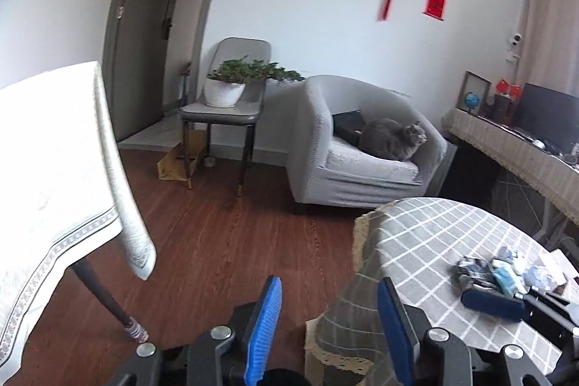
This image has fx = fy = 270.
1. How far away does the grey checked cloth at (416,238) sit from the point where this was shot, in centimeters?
39.0 centimeters
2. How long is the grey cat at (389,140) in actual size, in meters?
0.299 meters
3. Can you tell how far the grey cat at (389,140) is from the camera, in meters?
1.177 meters
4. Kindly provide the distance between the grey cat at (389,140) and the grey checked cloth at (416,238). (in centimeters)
88.7 centimeters
